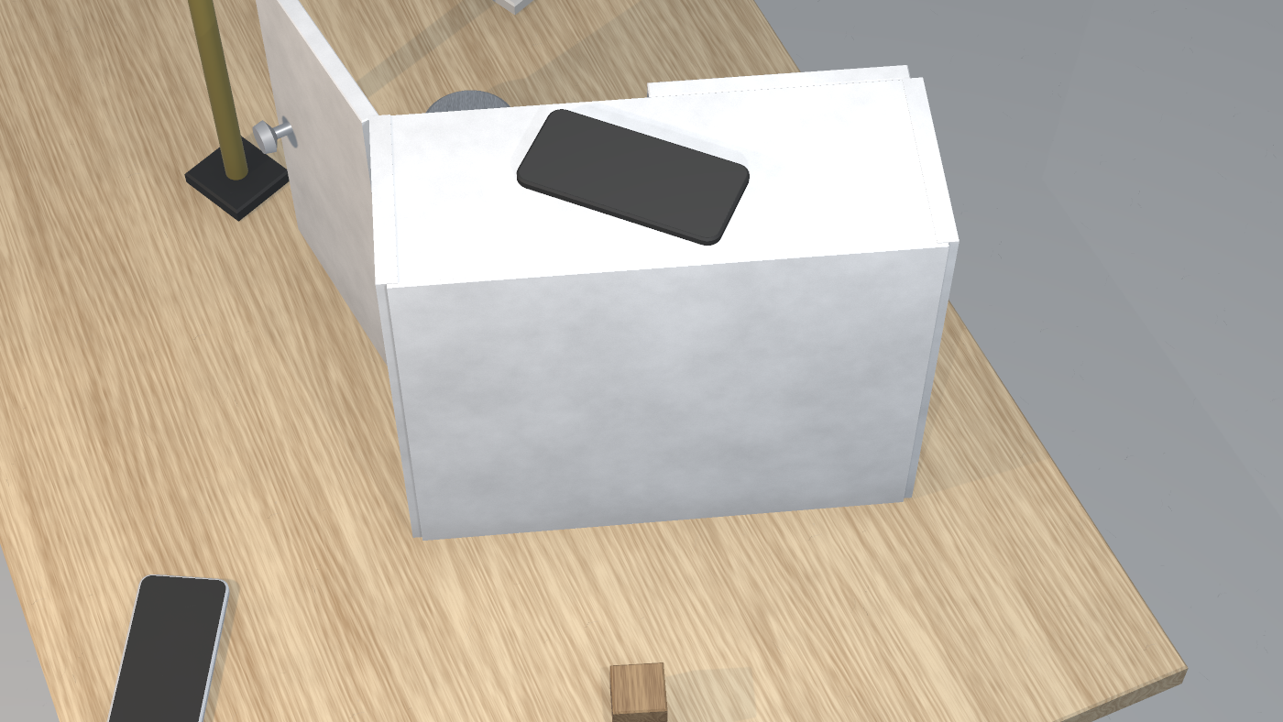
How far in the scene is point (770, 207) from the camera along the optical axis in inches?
64.23

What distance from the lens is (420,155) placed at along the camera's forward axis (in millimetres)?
1658

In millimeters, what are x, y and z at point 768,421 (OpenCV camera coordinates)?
(96, 46, 1770)

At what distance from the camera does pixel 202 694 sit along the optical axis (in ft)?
5.818

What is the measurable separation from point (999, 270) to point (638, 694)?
123.0 centimetres

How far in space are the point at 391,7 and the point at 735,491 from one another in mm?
640

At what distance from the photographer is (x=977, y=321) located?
9.144ft

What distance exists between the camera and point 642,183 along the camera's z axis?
5.357 feet

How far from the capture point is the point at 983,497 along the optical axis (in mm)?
1887

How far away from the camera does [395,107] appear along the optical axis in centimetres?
212.7

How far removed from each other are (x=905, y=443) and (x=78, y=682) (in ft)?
2.175

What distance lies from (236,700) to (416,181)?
0.435 metres

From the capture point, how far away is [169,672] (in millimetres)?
1784

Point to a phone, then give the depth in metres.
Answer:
[633, 177], 1.636 metres

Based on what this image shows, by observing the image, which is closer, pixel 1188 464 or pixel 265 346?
pixel 265 346

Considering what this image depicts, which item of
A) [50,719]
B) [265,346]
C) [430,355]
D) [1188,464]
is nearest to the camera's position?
[430,355]

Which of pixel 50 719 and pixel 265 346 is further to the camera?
pixel 50 719

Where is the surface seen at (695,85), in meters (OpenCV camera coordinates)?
(0.039, -0.200, 1.697)
